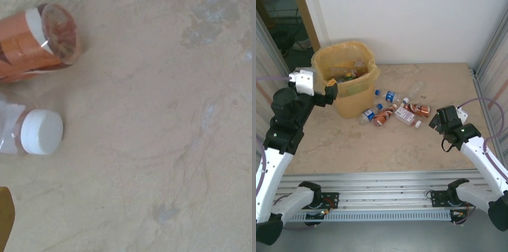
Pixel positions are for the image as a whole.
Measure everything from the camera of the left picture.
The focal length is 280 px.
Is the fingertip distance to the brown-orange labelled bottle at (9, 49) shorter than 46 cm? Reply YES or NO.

YES

